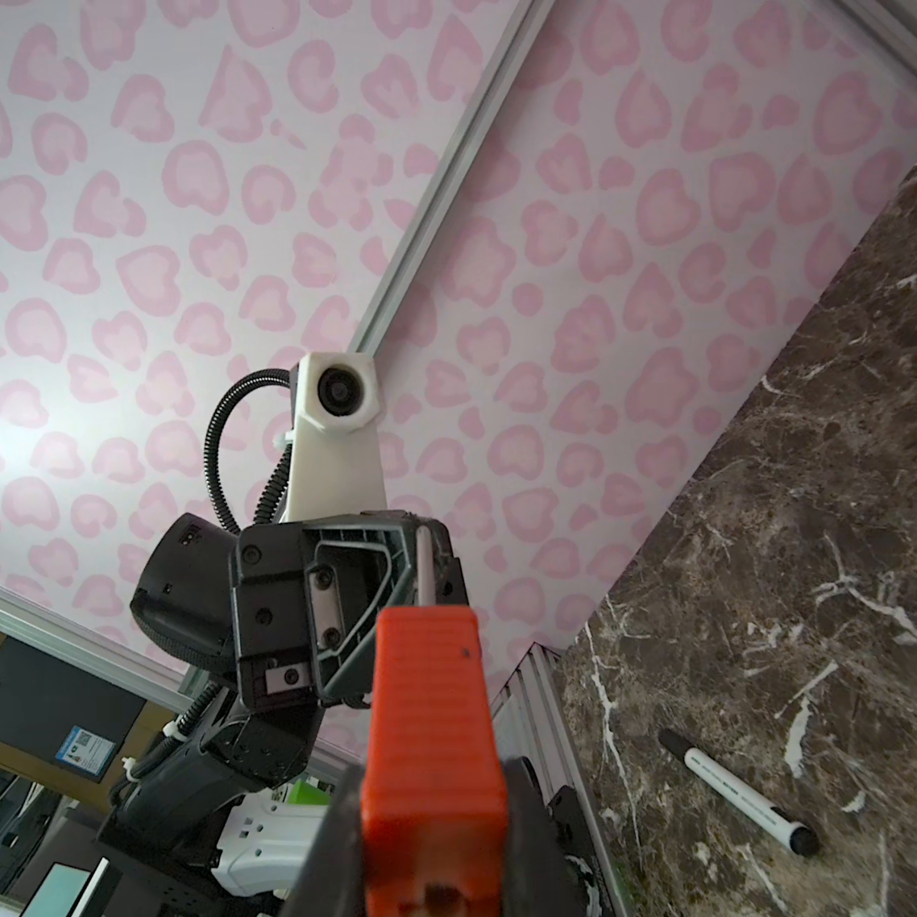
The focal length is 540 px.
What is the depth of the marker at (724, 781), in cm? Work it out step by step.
Real size: about 13.5 cm
Edge pixels: (660, 732), (817, 852)
Size in the image = sqrt((817 - 660)^2 + (852 - 732)^2) = 198 px
Depth = focal length * real size / size in the image = 540 * 13.5 / 198 = 36.8 cm
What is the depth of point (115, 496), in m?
0.685
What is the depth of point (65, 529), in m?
0.694
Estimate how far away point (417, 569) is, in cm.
16.2
